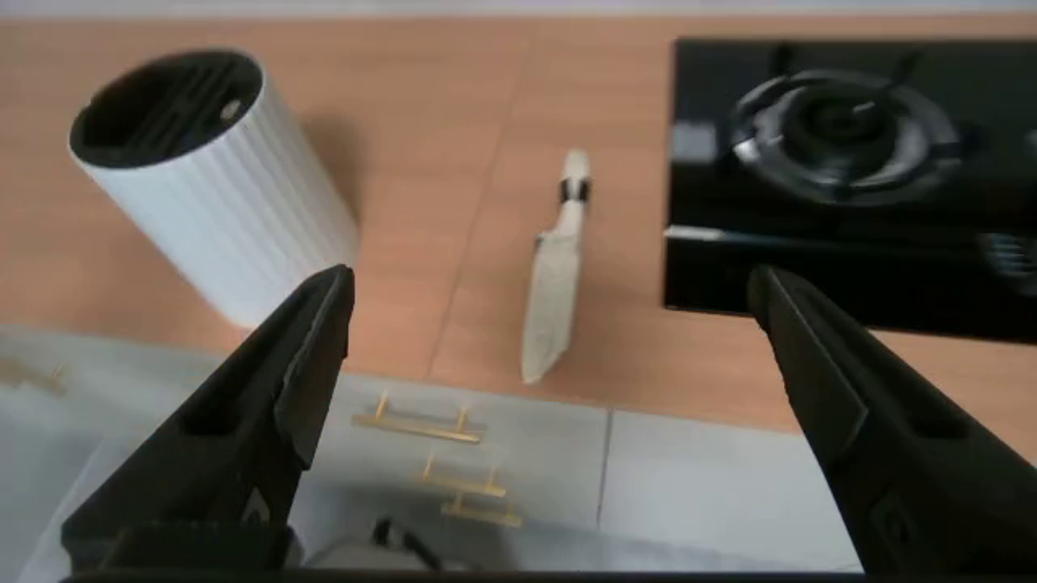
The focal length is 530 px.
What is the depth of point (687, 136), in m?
0.518
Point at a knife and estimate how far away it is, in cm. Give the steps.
Position in the image: (551, 277)
Opposite edges: (533, 263), (578, 270)
Size in the image = sqrt((578 - 533)**2 + (270 - 263)**2) = 46 px
Physical size ~ 3.8 cm
Distance from the camera = focal length * physical size / size in the image = 530 * 3.8 / 46 = 43.8 cm
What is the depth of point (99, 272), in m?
0.525
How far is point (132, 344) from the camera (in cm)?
49.2
